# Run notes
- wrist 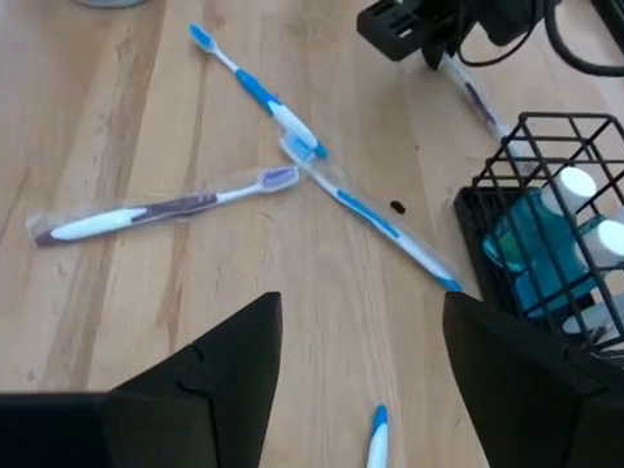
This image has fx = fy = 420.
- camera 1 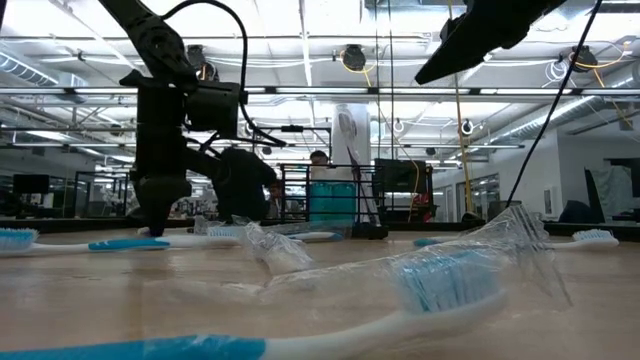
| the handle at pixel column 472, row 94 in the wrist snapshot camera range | 0.42 m |
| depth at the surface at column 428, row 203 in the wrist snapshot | 0.35 m |
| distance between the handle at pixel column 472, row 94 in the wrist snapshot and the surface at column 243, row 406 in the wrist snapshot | 0.42 m |
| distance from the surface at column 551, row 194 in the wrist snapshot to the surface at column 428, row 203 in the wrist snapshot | 0.11 m |
